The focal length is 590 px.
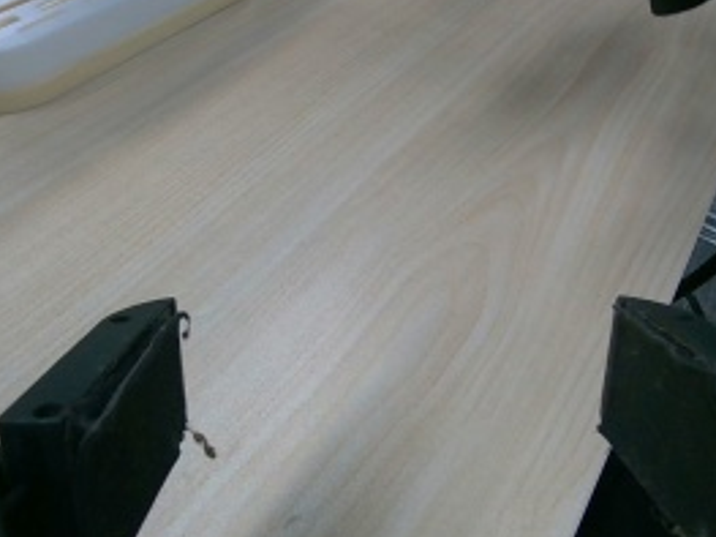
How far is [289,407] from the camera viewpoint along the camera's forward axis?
0.155 meters

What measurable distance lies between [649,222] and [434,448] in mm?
130

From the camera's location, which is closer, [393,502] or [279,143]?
[393,502]

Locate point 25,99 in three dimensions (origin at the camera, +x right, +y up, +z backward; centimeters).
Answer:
(-12.0, 6.1, -21.2)

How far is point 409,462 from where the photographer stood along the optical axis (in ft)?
0.494

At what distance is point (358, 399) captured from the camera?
160mm

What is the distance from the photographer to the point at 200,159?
0.692ft

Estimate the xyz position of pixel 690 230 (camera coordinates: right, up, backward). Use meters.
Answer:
(0.124, 0.014, -0.223)

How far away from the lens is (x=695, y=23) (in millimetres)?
331

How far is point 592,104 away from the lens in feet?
0.877

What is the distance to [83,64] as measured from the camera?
0.726 ft

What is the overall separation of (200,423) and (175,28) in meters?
0.181

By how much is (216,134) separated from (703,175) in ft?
0.646

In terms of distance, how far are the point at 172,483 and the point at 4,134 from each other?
14.4 cm

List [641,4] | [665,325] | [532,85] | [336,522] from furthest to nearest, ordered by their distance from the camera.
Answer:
1. [641,4]
2. [532,85]
3. [336,522]
4. [665,325]

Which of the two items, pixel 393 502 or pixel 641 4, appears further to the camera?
pixel 641 4

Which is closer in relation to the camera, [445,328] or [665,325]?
[665,325]

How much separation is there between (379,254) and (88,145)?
0.362 feet

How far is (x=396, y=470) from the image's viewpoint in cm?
14.9

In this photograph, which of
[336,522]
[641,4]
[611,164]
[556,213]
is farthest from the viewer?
[641,4]

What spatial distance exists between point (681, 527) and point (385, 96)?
0.671 feet

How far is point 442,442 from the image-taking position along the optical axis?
155 millimetres

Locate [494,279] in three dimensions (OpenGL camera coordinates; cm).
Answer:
(4.4, -0.4, -19.4)
